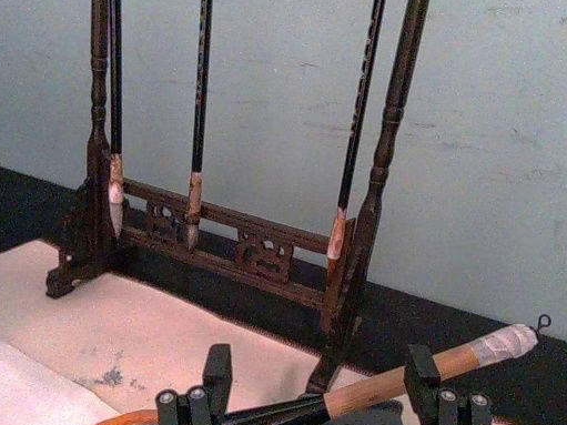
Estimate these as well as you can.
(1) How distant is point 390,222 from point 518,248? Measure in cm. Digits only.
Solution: 12.8
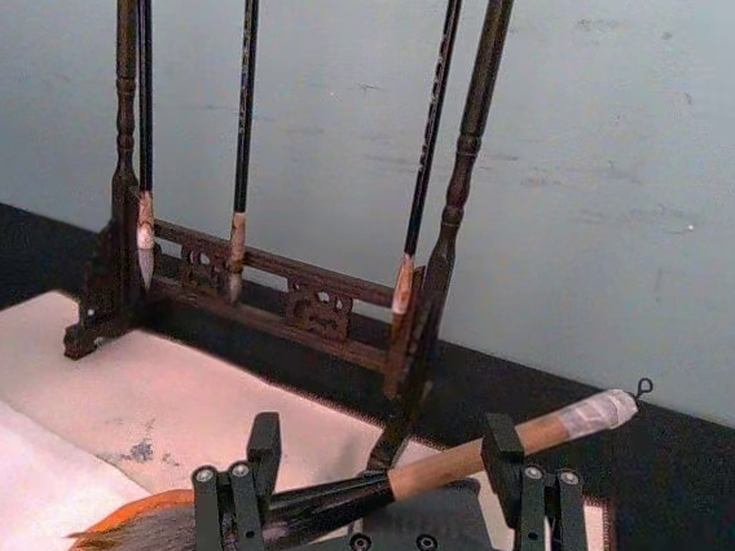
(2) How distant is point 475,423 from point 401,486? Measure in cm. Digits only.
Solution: 17.2
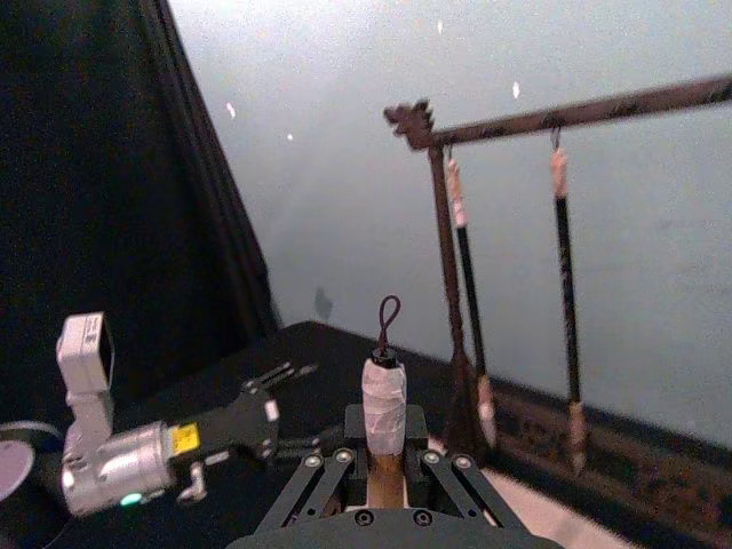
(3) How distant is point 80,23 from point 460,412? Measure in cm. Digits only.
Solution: 93.5
